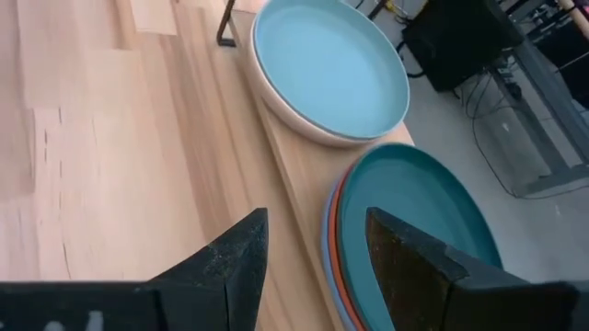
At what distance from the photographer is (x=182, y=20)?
0.349m

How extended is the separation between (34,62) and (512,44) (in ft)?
7.123

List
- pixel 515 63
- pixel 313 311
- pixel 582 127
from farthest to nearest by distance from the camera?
pixel 515 63 → pixel 582 127 → pixel 313 311

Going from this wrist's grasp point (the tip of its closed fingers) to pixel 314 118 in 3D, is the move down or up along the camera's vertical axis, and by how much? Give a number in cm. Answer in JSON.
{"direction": "up", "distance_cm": 6.7}

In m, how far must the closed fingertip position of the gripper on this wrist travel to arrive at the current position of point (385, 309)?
0.161

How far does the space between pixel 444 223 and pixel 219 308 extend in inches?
11.55

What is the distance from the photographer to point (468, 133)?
7.199ft

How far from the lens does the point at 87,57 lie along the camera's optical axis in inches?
10.90

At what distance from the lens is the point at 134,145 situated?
0.264 metres

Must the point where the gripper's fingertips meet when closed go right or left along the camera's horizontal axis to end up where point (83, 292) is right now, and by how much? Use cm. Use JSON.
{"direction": "left", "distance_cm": 3.5}

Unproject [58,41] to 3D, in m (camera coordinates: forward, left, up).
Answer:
(0.270, 0.215, 0.115)

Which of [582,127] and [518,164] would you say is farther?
[518,164]

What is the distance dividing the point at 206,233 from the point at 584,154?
7.397ft

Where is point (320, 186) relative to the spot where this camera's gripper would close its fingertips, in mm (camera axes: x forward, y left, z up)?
(180, -16, 1)

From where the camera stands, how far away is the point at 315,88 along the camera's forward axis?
313 millimetres

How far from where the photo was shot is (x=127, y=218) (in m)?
0.238

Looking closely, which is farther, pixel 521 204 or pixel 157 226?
pixel 521 204

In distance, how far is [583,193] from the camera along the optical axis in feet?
8.769

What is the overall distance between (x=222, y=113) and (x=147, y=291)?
0.991 ft

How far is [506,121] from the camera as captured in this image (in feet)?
7.628

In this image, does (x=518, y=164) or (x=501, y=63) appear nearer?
(x=501, y=63)

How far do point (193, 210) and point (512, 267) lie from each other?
7.167 ft

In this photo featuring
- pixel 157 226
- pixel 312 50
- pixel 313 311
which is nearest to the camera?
pixel 157 226

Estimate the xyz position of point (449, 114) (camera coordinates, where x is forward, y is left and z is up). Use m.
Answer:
(2.183, -1.147, 0.391)

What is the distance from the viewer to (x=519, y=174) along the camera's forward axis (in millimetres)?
2204

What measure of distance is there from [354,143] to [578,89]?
106.34 inches

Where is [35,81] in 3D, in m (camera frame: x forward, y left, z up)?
(0.248, 0.216, 0.072)
